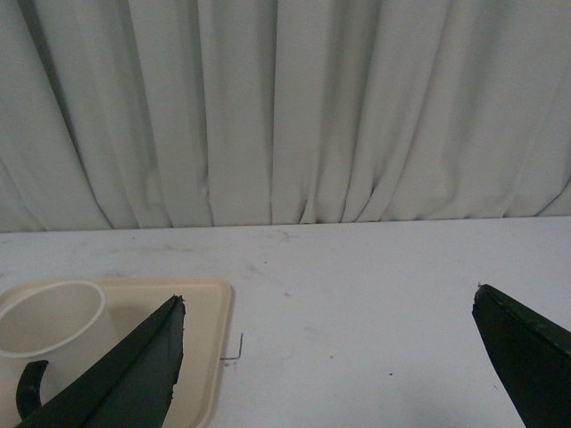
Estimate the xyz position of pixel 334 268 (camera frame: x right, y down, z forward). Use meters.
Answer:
(0.070, 0.073, 0.515)

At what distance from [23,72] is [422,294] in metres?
0.59

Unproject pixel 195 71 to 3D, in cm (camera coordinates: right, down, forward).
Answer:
(-11.5, -18.7, 45.1)

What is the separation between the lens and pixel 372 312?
1.453ft

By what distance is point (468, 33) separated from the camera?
444 millimetres

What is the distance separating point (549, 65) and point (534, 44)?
0.04 meters

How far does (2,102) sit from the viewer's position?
1.526 feet

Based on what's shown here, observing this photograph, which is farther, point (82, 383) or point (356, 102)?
point (356, 102)

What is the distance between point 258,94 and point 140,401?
1.465 feet

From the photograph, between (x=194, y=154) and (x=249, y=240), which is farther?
(x=249, y=240)

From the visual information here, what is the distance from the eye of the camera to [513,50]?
0.45 metres

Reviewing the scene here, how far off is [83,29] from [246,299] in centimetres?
37.9

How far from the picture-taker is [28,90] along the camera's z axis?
1.507 feet

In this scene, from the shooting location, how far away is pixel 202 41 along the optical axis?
1.382ft

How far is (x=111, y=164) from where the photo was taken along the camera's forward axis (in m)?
0.53

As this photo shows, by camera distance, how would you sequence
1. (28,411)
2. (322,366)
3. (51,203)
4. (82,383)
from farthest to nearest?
1. (51,203)
2. (322,366)
3. (28,411)
4. (82,383)

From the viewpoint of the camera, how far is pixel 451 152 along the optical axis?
542mm

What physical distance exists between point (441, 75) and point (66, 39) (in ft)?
1.58

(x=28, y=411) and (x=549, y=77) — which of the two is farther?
(x=549, y=77)

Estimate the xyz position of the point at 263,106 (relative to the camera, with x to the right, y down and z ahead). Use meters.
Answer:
(-0.030, -0.152, 0.482)

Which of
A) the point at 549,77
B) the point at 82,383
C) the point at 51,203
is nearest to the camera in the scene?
the point at 82,383

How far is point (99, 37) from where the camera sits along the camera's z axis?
42.0 cm

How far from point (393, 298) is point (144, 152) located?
1.325 ft
